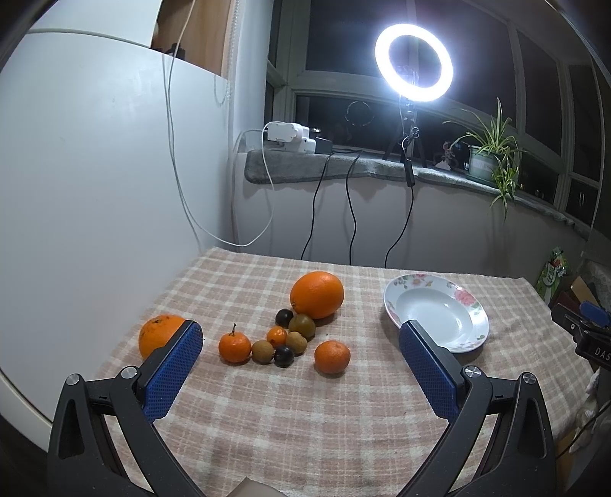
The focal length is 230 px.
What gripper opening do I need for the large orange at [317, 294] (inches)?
Somewhere near 2.9 inches.
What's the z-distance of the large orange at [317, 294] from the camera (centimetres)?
Its depth is about 30.0 centimetres.
